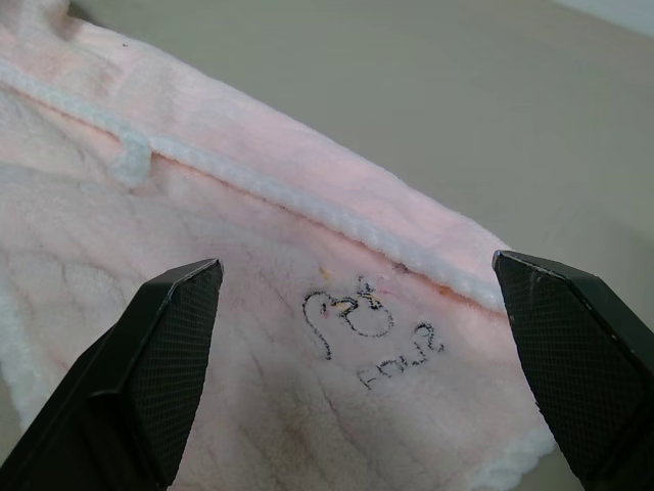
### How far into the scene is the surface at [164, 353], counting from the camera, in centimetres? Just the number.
6.9

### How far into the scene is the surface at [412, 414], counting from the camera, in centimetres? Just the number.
13.0

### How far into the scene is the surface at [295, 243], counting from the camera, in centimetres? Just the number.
17.0

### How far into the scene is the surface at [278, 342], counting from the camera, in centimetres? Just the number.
13.1

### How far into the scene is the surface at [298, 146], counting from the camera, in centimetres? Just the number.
21.4

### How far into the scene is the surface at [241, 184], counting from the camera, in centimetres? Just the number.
18.9

